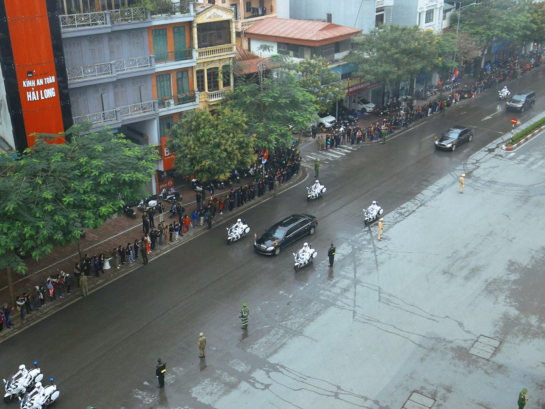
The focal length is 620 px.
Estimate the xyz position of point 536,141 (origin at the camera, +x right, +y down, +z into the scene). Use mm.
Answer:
(21484, -5167, 50196)

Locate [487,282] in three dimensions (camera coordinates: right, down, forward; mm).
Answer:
(10607, 3866, 30528)

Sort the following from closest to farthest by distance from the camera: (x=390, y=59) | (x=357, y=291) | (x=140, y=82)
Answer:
(x=357, y=291) < (x=140, y=82) < (x=390, y=59)

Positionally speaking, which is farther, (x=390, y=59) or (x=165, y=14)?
(x=390, y=59)

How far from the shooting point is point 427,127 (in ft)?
174

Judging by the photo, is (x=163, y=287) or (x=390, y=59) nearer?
(x=163, y=287)

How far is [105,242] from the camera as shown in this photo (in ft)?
113

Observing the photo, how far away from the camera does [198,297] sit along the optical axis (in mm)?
29037

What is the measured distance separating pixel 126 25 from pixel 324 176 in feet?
54.4

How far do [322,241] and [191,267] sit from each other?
7502 mm

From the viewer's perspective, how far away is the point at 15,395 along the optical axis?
22481 millimetres

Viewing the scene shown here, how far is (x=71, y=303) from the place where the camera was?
2887 cm

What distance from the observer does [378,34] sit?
53.1m

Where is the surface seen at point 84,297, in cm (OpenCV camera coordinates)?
(-894, 445, 2931)

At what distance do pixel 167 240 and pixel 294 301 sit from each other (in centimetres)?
921

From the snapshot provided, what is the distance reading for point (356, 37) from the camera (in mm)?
54353

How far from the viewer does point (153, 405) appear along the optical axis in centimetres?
2238

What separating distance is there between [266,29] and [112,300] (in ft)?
114

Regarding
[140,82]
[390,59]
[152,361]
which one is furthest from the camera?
[390,59]

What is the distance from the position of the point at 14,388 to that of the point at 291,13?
5252 cm

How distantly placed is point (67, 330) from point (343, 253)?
14.6 metres

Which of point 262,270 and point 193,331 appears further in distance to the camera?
point 262,270

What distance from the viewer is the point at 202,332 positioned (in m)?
26.4
